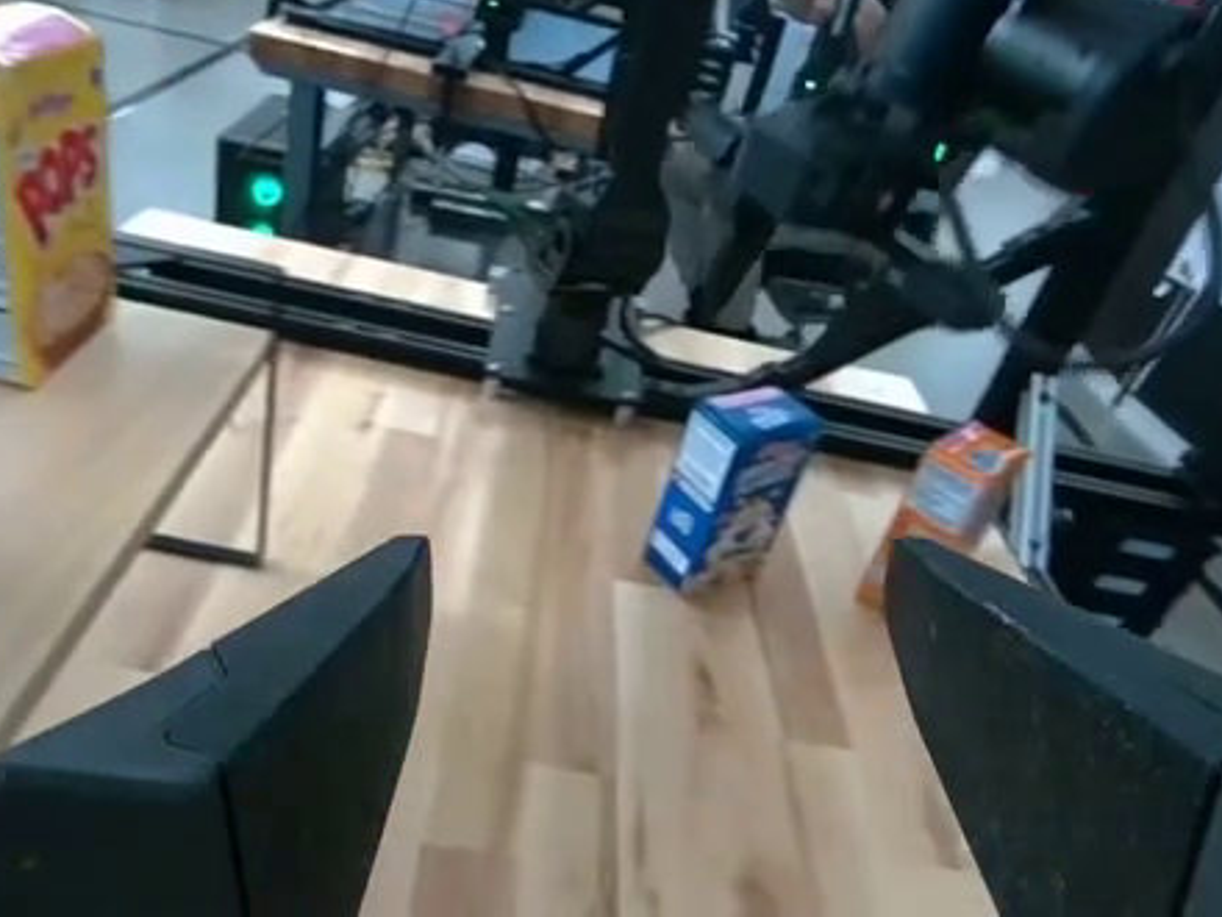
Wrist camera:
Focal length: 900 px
Swinging the camera right or left: which one points it more at the orange box @ x=967, y=468?
Answer:
Right.
Assuming grippers parked at each side edge of the image and the closer one picks things up, will the left gripper pick up the orange box @ x=967, y=468?
Answer:
No.
